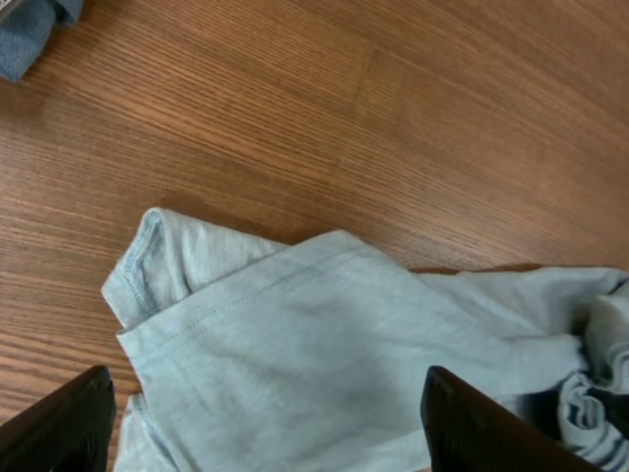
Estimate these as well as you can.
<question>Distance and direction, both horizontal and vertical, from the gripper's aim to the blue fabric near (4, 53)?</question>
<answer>117 mm left, 63 mm up</answer>
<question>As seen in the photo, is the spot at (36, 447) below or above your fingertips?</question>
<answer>below</answer>
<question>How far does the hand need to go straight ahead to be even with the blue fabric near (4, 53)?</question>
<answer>131 mm</answer>
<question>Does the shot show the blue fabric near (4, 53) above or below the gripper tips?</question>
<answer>above</answer>
